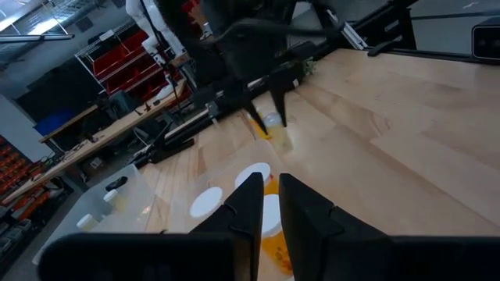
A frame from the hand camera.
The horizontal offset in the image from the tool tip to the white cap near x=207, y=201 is 62 mm to the left.
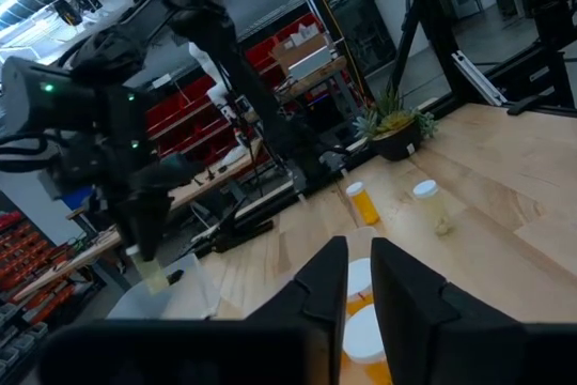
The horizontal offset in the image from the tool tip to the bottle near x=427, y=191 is 93 mm to the right.
